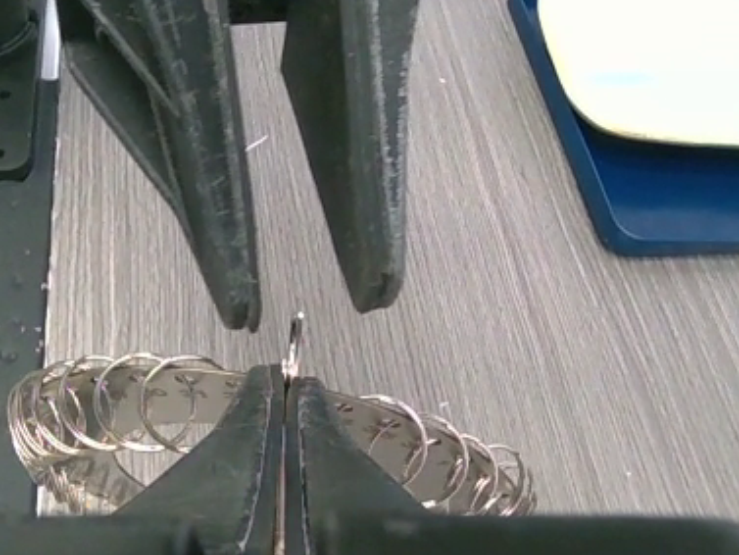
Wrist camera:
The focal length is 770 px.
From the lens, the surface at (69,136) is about 38.5 cm away.
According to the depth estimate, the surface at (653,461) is 34.5 cm from the camera.
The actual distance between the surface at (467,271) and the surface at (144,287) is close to 15.6 cm.
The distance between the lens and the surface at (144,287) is 34.6 cm.
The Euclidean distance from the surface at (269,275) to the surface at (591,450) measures 16.4 cm.
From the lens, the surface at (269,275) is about 36.2 cm away.
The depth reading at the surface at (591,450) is 34.3 cm.
